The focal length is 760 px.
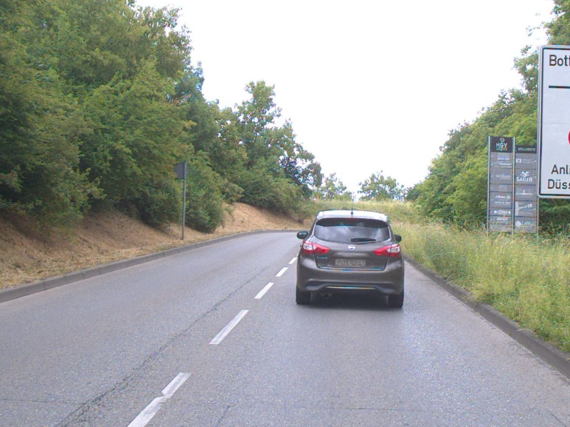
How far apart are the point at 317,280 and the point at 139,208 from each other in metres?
20.4

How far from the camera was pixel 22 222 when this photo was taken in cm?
2011

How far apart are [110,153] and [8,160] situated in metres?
5.98

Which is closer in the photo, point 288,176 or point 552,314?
point 552,314

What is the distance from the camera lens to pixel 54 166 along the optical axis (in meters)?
17.7

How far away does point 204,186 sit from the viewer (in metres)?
39.6

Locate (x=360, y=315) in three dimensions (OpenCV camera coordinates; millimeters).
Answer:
(1127, 1453, 11317)

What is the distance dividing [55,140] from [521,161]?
479 inches

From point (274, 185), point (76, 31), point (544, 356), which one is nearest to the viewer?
point (544, 356)

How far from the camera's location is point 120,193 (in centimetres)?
2497

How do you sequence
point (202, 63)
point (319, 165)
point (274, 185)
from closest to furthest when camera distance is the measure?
point (202, 63) < point (274, 185) < point (319, 165)

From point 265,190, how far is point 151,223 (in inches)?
1181

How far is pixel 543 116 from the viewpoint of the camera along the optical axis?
33.5 feet

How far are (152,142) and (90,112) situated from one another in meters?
1.93

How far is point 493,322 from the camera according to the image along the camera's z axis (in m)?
10.7

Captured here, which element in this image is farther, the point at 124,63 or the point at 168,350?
the point at 124,63

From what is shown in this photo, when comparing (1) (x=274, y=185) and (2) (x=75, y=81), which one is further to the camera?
(1) (x=274, y=185)

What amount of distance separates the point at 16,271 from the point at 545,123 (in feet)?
35.9

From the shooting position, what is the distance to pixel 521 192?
20.6 meters

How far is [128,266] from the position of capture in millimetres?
18393

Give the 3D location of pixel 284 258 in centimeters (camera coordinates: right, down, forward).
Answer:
(-1, 139, 2448)

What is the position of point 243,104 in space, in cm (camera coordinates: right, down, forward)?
(-371, -930, 6834)

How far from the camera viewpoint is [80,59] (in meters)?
23.6
